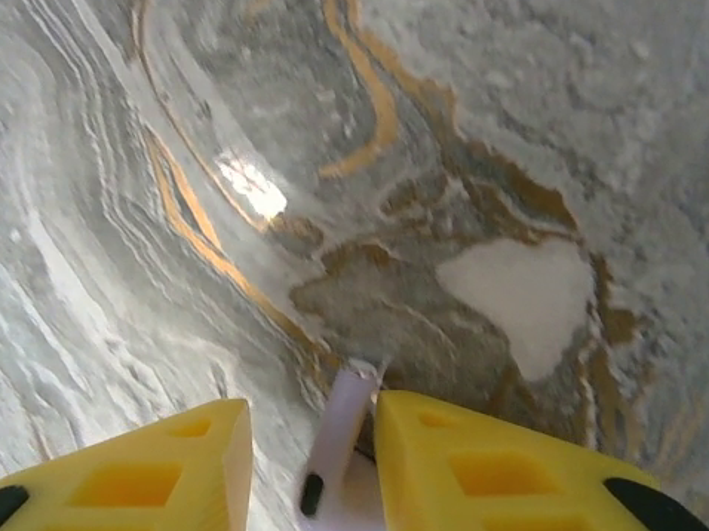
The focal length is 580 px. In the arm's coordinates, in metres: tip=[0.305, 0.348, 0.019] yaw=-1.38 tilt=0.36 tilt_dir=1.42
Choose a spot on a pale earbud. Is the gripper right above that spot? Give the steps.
Pale earbud: pixel (340, 438)
Where the gripper would land: (314, 420)
Error right in the image ≈ 0.005 m
Error up in the image ≈ -0.001 m
Image right, in the arm's axes = (cos(yaw), sin(yaw)) = (cos(-1.38), sin(-1.38)) = (0.190, -0.982)
Image up, in the arm's axes = (-sin(yaw), cos(yaw)) = (0.982, 0.190)
Move = error right × image right + error up × image up = 0.005 × (0.190, -0.982) + (-0.001) × (0.982, 0.190) = (0.000, -0.005) m
Goal = tip + move = (0.305, 0.348) + (0.000, -0.005) = (0.305, 0.343) m
Distance to move = √(0.000² + (-0.005)²) = 0.005 m
Lined up (within 0.02 m)? 0.005 < 0.02, so yes
